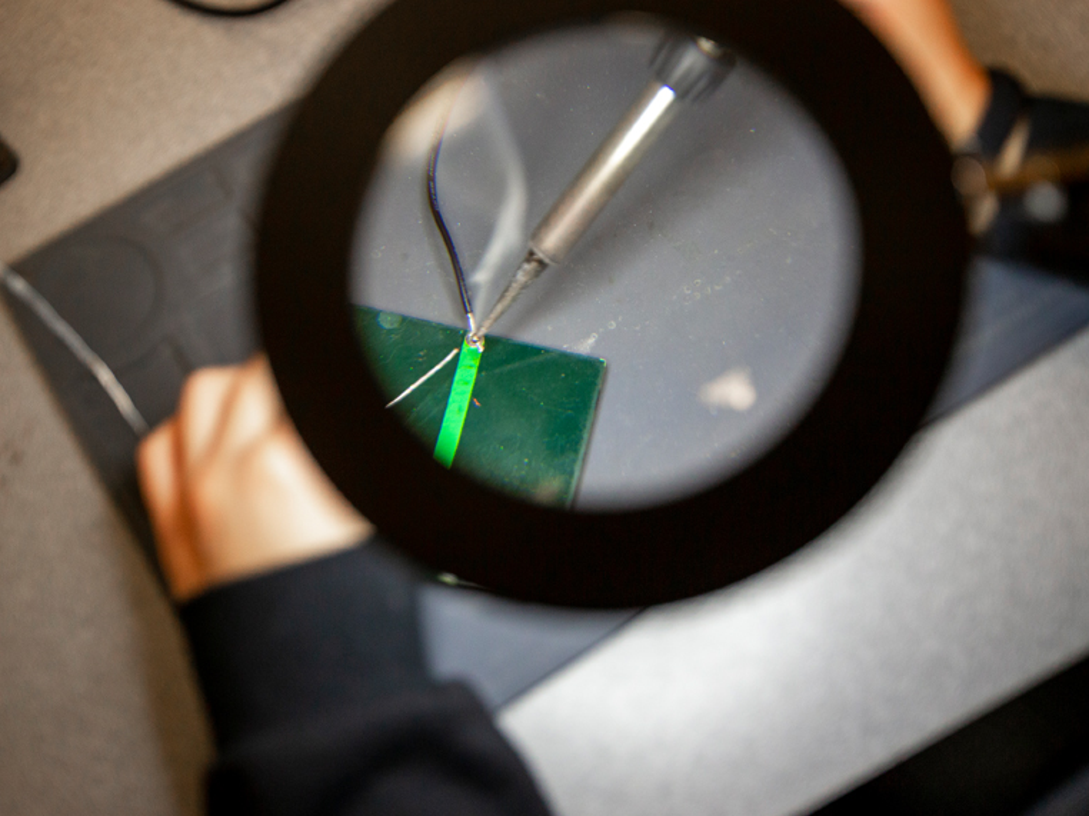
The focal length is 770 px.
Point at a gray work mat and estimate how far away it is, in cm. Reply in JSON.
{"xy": [203, 319], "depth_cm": 29.4}
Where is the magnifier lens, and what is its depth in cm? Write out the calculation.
Location: (626, 295)
Edges: (352, 260), (853, 286)
Size in the image = sqrt((853 - 352)^2 + (286 - 260)^2) = 502 px
Real size ≈ 12.7 cm
Distance from the camera = focal length * real size / size in the image = 770 * 12.7 / 502 = 19.5 cm
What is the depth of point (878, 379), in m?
0.144
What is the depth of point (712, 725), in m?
0.288
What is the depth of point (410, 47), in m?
0.142
